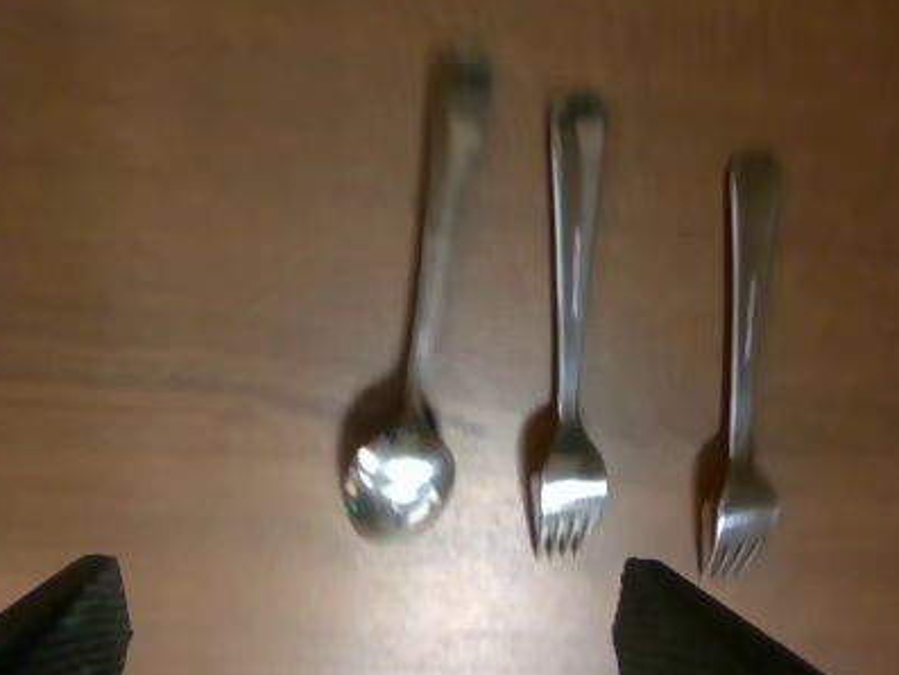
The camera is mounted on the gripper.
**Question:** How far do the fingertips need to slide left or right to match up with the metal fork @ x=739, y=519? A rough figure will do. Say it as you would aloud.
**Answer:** Right: sixteen centimetres.

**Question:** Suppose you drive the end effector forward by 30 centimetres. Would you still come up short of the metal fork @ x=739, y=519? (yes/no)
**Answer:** No.

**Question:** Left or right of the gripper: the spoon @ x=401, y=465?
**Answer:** Right.

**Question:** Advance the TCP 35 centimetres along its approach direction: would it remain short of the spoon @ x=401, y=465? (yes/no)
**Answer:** No.

